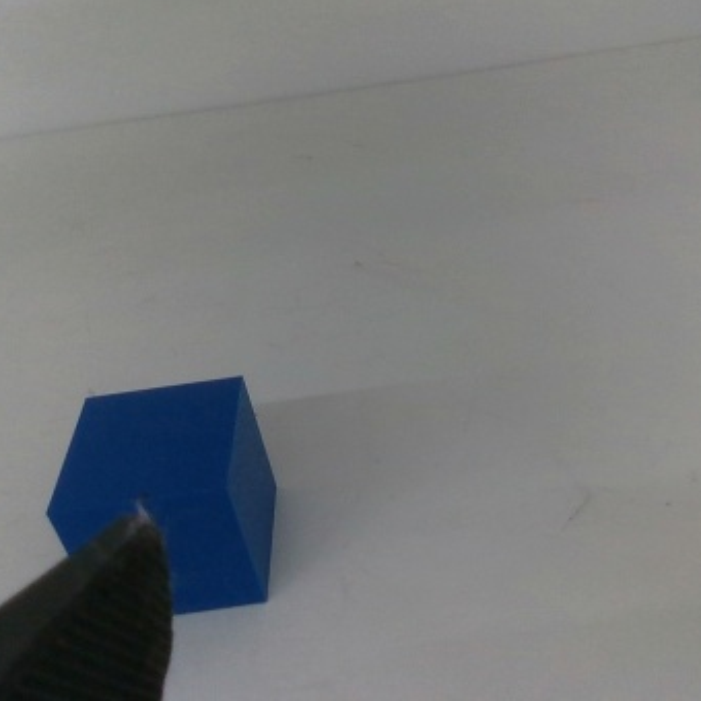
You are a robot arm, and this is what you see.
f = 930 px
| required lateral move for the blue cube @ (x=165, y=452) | left |
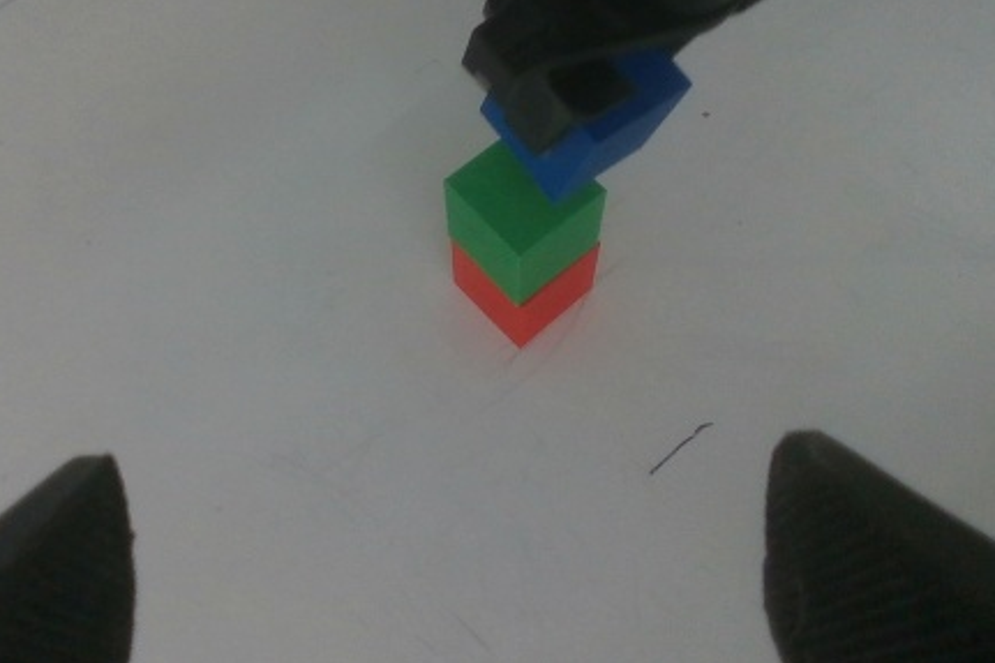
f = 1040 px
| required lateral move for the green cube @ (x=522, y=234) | right |
